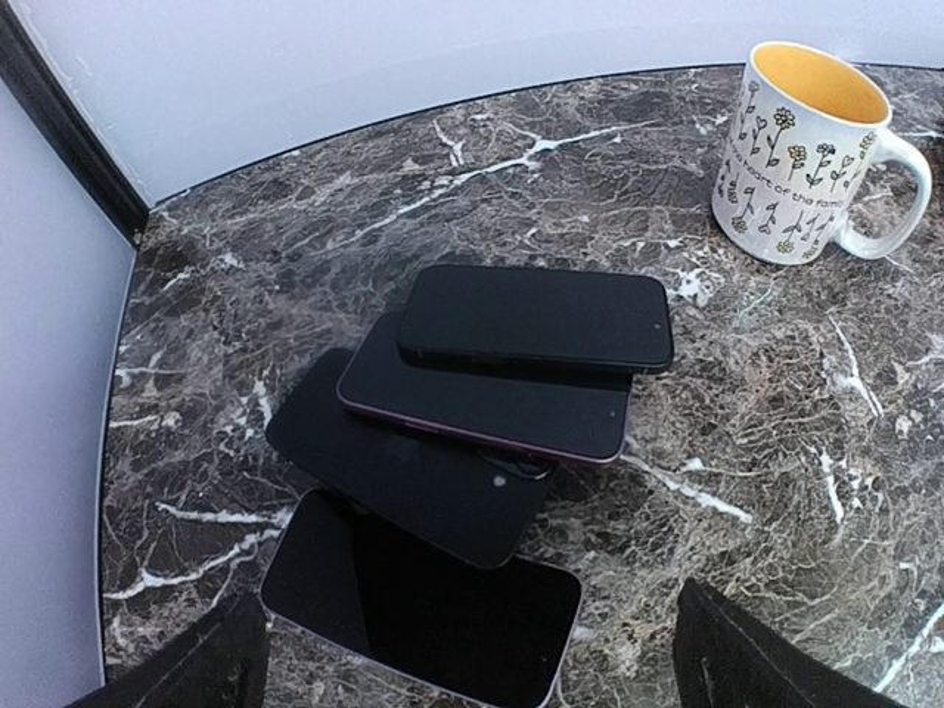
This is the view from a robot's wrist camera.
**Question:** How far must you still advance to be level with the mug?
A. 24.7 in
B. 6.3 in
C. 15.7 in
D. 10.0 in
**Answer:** B. 6.3 in

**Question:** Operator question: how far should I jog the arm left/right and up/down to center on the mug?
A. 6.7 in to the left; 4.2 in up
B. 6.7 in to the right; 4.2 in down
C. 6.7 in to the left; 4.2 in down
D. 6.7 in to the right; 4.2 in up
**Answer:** D. 6.7 in to the right; 4.2 in up

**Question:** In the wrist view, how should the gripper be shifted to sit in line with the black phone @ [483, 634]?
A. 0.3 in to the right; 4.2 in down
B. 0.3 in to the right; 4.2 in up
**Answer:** A. 0.3 in to the right; 4.2 in down

